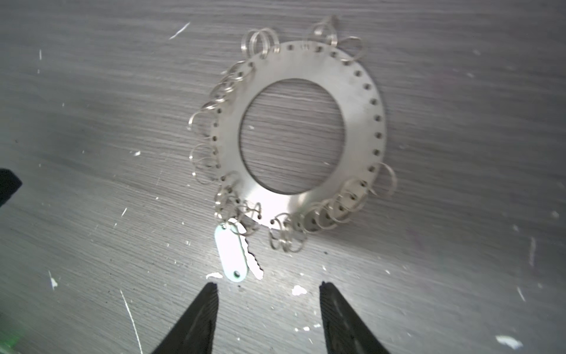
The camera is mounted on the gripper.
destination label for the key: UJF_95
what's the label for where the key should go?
UJF_95

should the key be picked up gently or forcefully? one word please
gently

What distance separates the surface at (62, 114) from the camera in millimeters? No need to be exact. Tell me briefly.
Depth: 221mm.

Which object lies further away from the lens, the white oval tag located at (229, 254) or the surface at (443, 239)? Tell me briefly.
Probably the white oval tag located at (229, 254).

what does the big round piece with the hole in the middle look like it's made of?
it looks like it's made of metal.

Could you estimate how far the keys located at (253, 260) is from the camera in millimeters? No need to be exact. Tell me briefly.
I'd estimate 168mm.

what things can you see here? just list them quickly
holed ring plate, small wire rings, key, pale tag

